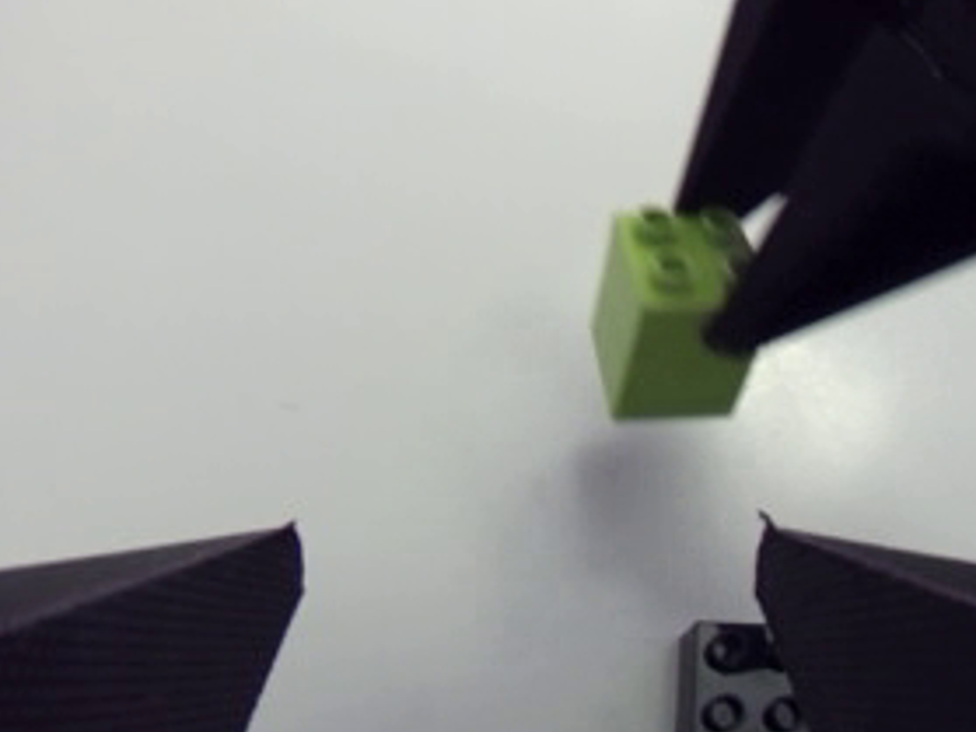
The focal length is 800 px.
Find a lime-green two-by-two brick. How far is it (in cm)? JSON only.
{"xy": [680, 257], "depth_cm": 17.1}
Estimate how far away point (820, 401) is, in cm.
23.9
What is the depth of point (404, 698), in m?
0.189
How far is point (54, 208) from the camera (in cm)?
27.9
